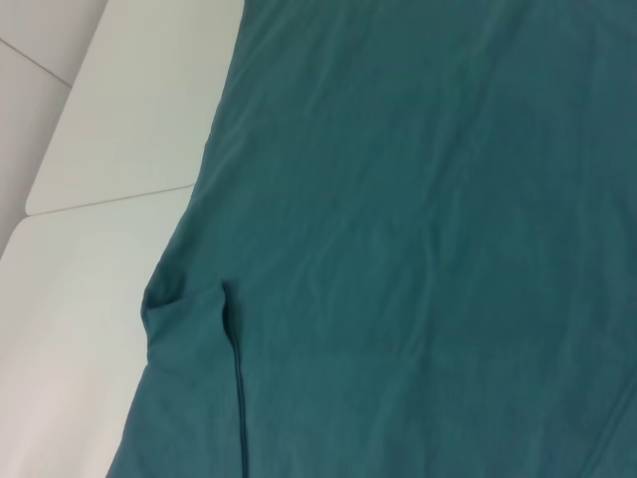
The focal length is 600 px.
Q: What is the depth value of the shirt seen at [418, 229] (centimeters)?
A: around 38.5 centimeters
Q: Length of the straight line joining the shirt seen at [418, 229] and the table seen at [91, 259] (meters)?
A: around 0.392 meters
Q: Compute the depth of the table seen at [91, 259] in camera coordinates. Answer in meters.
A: around 0.632 meters
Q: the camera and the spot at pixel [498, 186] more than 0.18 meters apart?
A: yes
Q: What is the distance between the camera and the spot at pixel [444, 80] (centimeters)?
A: around 42.8 centimeters
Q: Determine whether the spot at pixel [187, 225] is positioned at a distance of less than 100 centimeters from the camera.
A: yes
